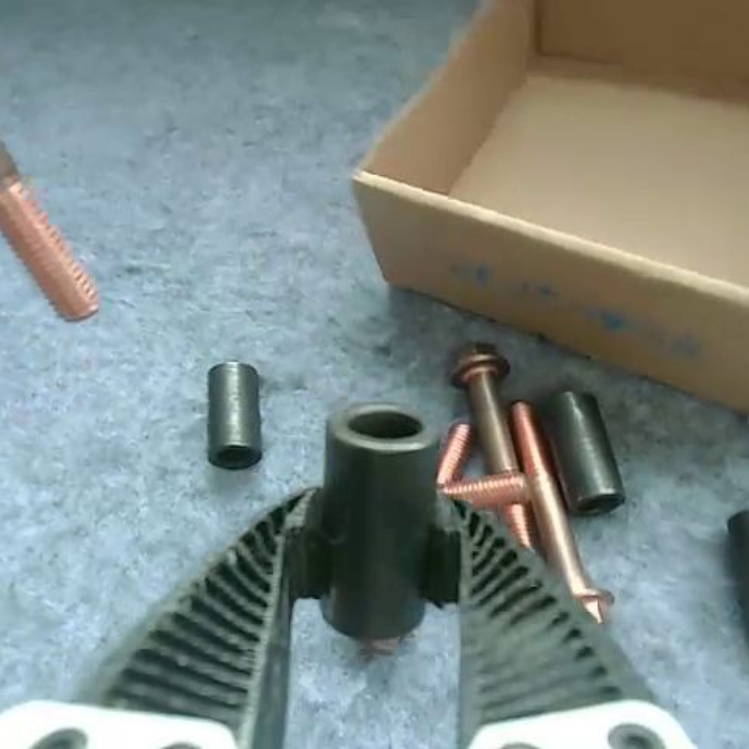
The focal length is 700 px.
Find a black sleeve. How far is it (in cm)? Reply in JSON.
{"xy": [373, 478], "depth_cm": 10.5}
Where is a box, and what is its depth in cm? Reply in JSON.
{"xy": [599, 306], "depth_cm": 21.0}
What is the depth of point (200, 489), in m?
0.24
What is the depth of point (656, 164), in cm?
27.6
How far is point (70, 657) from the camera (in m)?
0.22
